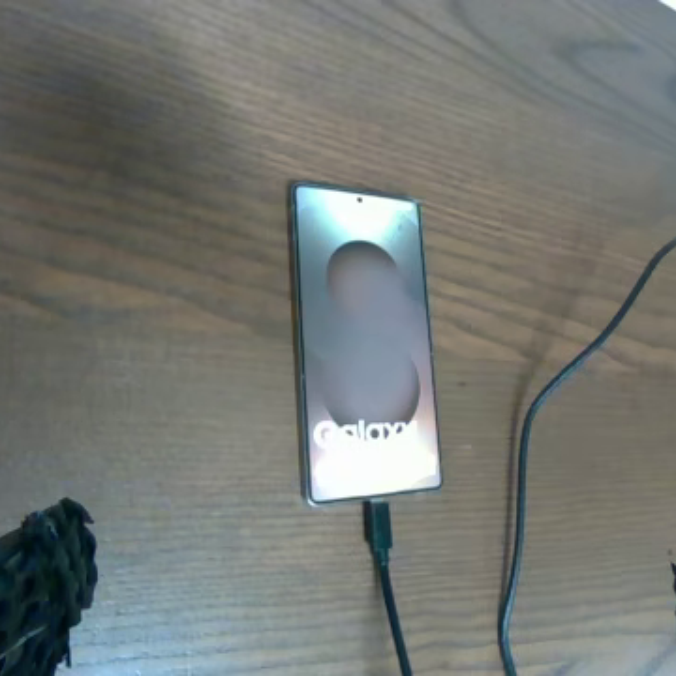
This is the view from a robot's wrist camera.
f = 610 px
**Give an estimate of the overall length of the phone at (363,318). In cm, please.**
Around 16.2 cm, longest side.

